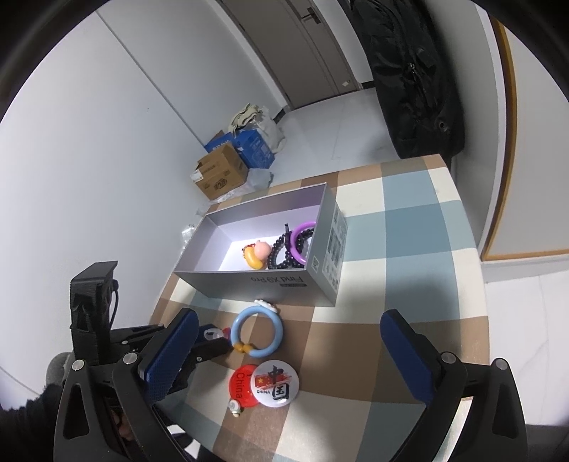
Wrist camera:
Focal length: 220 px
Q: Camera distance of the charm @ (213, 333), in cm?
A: approximately 22 cm
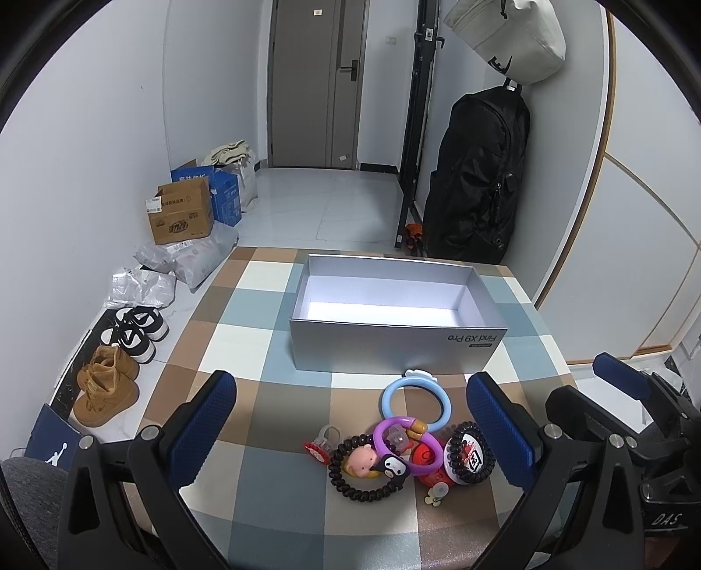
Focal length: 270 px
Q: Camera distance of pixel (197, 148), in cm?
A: approximately 120 cm
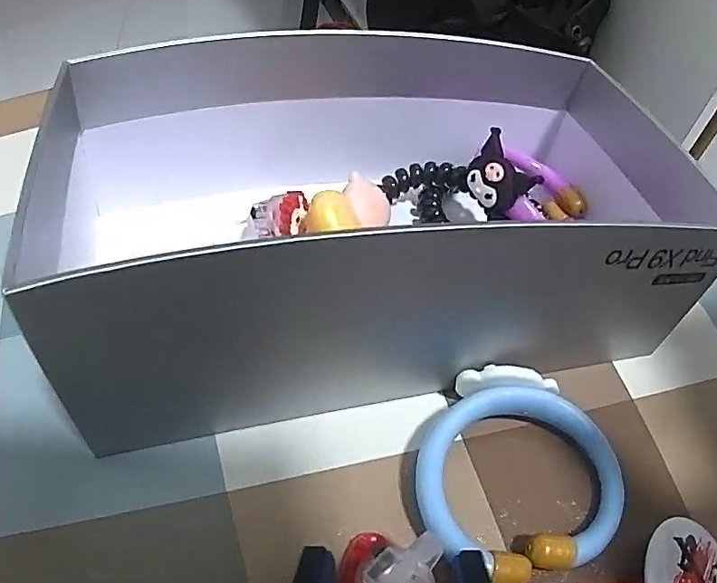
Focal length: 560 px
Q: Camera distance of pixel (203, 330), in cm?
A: approximately 11 cm
